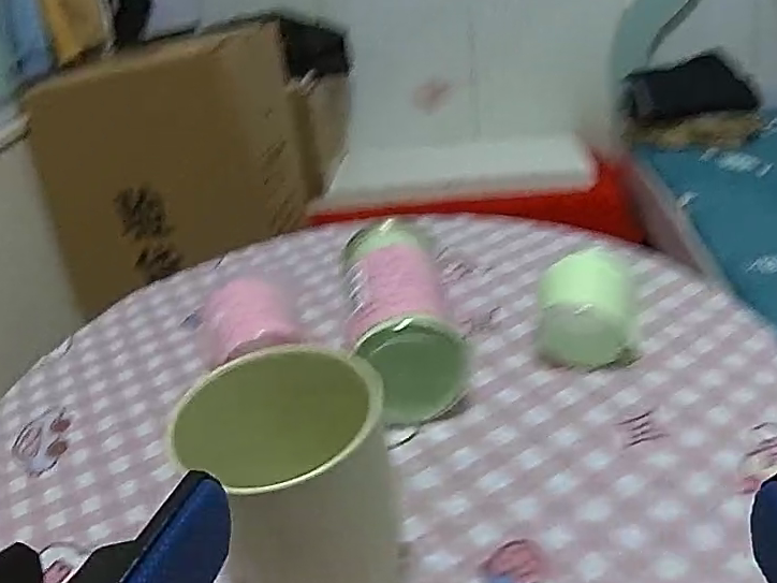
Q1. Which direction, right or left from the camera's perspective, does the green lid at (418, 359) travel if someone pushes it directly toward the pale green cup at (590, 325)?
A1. right

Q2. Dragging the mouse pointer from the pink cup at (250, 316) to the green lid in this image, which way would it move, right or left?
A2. right

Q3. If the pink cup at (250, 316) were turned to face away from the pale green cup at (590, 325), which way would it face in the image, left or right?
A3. left

